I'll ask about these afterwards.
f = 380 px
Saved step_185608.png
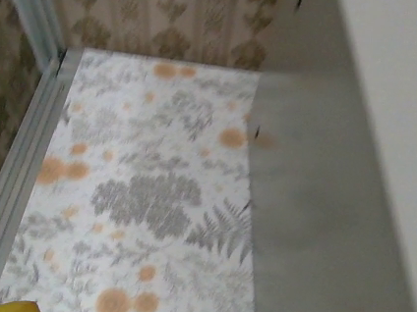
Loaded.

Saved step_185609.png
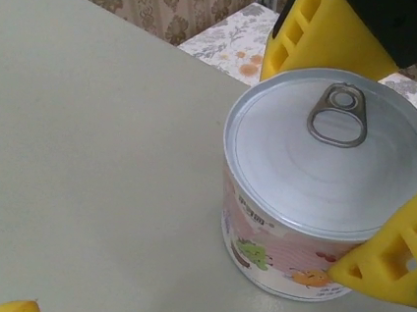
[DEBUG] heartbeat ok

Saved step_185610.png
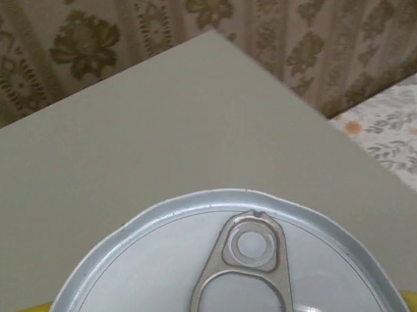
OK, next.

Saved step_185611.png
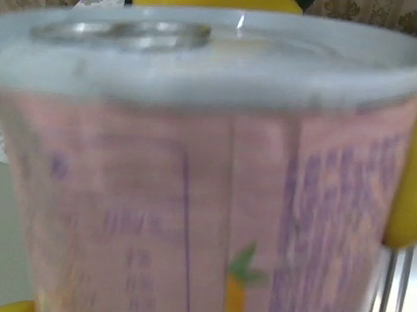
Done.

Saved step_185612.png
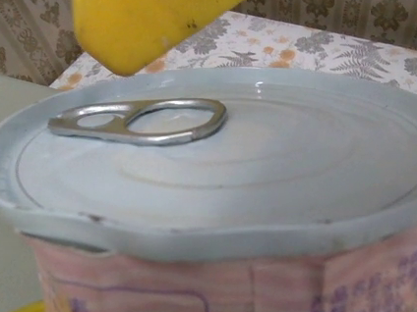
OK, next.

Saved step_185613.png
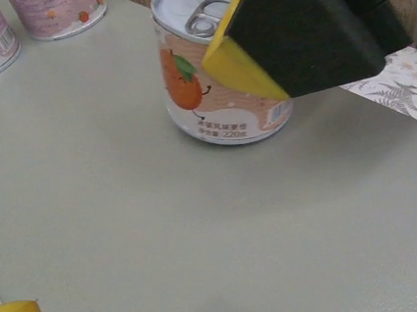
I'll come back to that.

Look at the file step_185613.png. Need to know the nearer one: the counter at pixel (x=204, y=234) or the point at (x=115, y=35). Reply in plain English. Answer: Looks like the counter at pixel (x=204, y=234).
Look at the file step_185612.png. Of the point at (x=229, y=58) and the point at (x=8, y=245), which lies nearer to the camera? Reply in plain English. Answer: The point at (x=8, y=245) is the nearer one.
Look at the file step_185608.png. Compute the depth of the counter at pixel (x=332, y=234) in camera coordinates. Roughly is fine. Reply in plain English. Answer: I'd estimate 0.25 m.
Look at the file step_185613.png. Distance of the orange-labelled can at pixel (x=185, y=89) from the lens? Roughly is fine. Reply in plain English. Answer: Estimated at 0.19 m.
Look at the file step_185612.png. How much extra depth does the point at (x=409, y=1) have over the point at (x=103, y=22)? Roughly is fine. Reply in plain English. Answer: 0.59 m more distance.
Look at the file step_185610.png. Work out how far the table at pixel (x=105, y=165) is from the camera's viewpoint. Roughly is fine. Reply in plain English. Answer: About 0.21 m from the camera.
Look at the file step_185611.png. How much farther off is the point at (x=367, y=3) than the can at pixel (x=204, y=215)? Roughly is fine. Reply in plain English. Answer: I'd say 0.65 m.
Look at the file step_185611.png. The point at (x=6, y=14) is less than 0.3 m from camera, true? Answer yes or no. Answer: No
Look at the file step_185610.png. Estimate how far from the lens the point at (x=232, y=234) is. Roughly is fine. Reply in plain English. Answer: It's about 0.09 m away.
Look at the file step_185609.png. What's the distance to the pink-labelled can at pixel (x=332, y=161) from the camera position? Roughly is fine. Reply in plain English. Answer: Around 0.13 m.
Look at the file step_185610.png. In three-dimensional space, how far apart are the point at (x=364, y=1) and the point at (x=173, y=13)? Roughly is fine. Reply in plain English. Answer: Close to 0.30 m.
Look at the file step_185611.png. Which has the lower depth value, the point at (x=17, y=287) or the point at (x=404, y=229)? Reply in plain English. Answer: Looks like the point at (x=404, y=229).
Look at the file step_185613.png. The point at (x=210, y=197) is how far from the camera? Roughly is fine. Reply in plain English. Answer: Its depth is about 0.19 m.
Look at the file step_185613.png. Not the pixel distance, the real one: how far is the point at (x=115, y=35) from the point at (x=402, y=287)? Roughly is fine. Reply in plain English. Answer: That's roughly 0.28 m.
